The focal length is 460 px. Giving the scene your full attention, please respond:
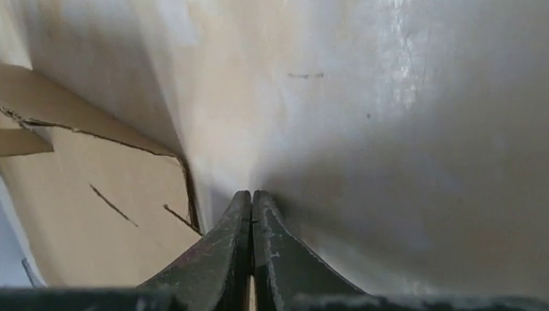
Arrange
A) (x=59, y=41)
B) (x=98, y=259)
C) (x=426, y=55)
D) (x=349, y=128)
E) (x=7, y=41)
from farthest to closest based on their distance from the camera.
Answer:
(x=98, y=259), (x=7, y=41), (x=59, y=41), (x=349, y=128), (x=426, y=55)

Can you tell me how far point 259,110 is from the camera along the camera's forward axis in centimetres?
13.4

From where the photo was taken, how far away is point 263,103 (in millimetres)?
131

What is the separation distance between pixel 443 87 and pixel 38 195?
45.4 centimetres

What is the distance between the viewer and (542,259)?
8.9cm

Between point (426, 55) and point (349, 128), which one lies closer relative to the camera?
point (426, 55)

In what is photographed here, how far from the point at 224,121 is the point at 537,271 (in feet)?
0.314

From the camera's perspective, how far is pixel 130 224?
263mm

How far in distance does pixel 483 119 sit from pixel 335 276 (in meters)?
0.040

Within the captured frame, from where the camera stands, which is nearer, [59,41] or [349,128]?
[349,128]

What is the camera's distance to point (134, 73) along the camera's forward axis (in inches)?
7.22

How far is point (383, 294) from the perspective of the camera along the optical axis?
0.127 m

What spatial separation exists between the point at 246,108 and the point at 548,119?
0.082 meters

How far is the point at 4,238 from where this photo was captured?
2.690ft

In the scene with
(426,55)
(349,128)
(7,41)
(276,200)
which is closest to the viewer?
(426,55)

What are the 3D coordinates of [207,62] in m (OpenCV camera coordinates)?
(-0.021, -0.029, 0.143)

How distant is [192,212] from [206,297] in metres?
0.126

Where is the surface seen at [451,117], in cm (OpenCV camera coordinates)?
(3.5, -0.8, 9.0)

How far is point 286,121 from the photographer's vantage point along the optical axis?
4.99 inches

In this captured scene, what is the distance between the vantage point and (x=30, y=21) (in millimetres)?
255

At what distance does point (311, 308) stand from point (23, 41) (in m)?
0.304

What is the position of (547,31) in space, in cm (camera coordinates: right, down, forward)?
(4.3, -2.0, 7.2)

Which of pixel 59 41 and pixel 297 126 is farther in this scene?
pixel 59 41
